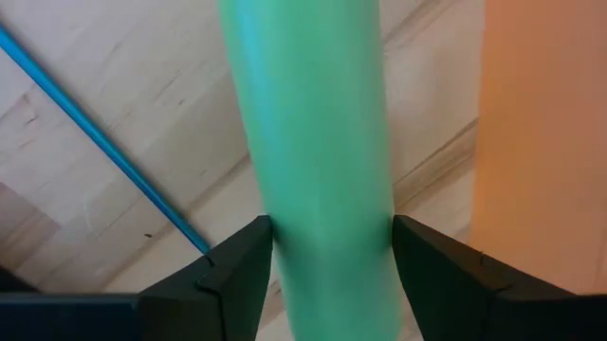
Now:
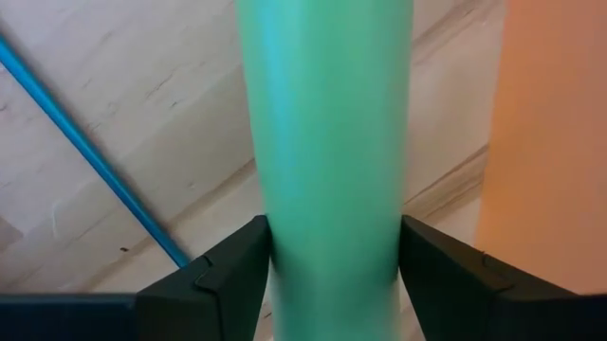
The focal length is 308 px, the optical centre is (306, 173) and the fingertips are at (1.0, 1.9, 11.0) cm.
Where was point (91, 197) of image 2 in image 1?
[116, 190]
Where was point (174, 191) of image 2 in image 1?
[187, 180]
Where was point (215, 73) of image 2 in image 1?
[213, 73]
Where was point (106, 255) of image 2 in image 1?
[132, 242]
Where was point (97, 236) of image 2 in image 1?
[123, 225]
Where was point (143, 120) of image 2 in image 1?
[155, 119]
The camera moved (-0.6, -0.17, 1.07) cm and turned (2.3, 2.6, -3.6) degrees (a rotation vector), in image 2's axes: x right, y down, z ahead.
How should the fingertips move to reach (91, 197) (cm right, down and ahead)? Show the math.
Match in image 1: (116, 190)
Lens distortion: small
With the camera's turn undone = (116, 190) rotated by (-2.3, -2.6, 3.6) degrees = (95, 190)
Disparity in y = 190 - 197 = -7 px, too small to triangulate
Estimated depth ≈ 11.5 cm
Right of the camera = (x - centre x) × depth / focal length = (91 - 306) × 11.5 / 308 = -8.0 cm
Down from the camera = (y - centre y) × depth / focal length = (197 - 173) × 11.5 / 308 = 0.9 cm
From the fingertips = (right, down, depth) - fingertips = (-8.0, 0.9, 11.5) - (1.0, 1.9, 11.0) = (-9.0, -1.0, 0.5) cm
If I closed now, would that point be between the fingertips? no
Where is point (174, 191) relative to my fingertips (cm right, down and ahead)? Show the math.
Match in image 1: (187, 180)
Lens distortion: small
With the camera's turn undone = (187, 180) rotated by (-2.3, -2.6, 3.6) degrees = (170, 185)
Disparity in y = 185 - 191 = -6 px, too small to triangulate
Estimated depth ≈ 11.7 cm
Right of the camera = (x - centre x) × depth / focal length = (174 - 306) × 11.7 / 308 = -5.0 cm
Down from the camera = (y - centre y) × depth / focal length = (191 - 173) × 11.7 / 308 = 0.7 cm
From the fingertips = (right, down, depth) - fingertips = (-5.0, 0.7, 11.7) - (1.0, 1.9, 11.0) = (-6.0, -1.2, 0.7) cm
If I closed now, would that point be between the fingertips? no
